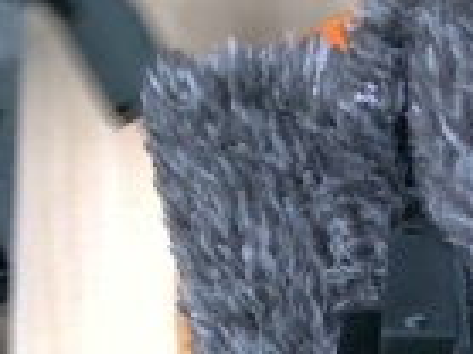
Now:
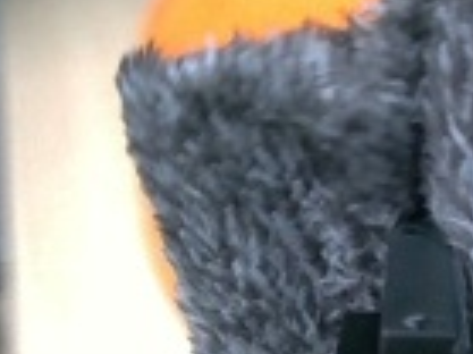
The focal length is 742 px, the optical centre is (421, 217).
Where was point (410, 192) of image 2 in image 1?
moved
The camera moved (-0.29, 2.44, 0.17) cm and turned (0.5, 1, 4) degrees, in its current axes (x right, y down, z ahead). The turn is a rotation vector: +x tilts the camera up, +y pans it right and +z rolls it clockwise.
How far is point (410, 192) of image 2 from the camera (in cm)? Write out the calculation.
Same point in image 1: it moved, so can't triangulate
Depth ≈ 8.6 cm
